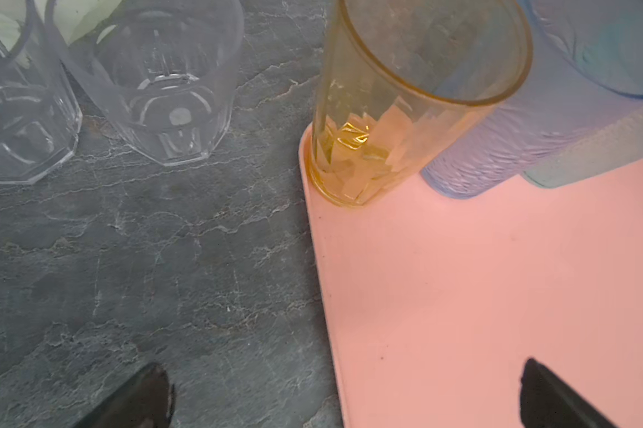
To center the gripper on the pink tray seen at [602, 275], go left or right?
Right.
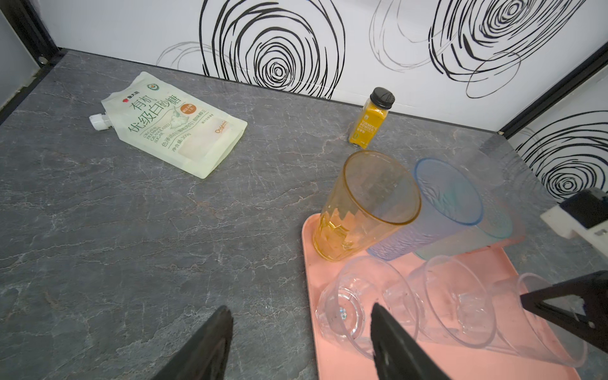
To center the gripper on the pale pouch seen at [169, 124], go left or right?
Left.
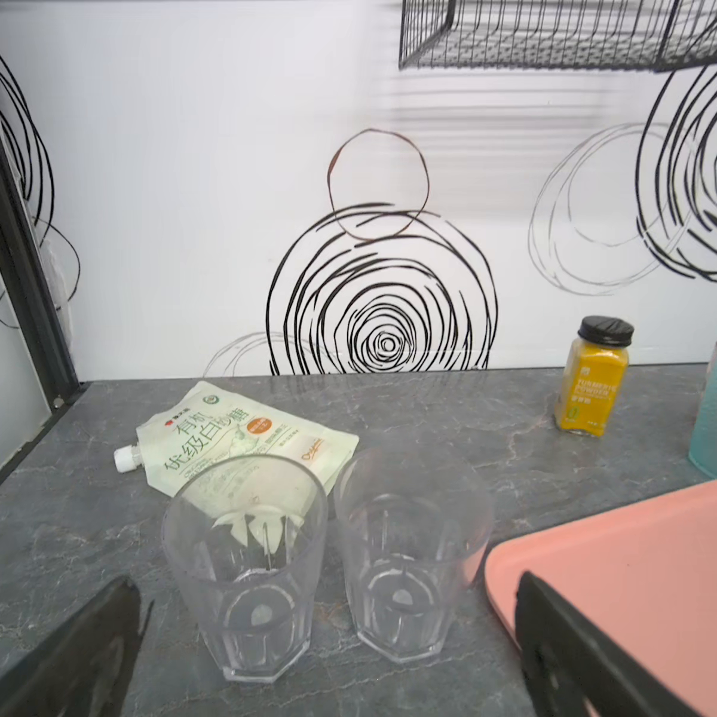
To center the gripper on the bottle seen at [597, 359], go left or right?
Right.
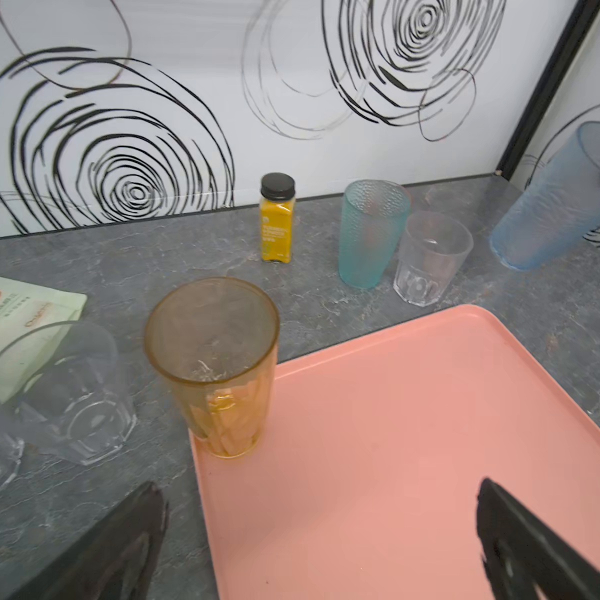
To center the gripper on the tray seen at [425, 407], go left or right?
Right.
